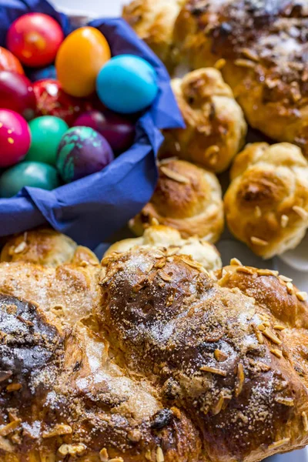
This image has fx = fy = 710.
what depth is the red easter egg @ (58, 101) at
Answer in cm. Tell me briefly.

Roughly 57.3cm from the viewpoint.

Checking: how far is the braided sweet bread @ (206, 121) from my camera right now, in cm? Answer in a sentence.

That's 58.7cm.

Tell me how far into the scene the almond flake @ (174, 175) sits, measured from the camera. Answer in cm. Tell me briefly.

Approximately 57.2cm.

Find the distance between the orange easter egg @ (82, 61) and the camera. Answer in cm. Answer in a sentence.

The camera is 55.8cm from the orange easter egg @ (82, 61).

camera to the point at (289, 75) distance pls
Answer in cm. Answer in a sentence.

It's roughly 58.5cm from the lens.

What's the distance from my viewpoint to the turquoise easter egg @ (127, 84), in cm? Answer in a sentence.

I'd estimate 54.7cm.

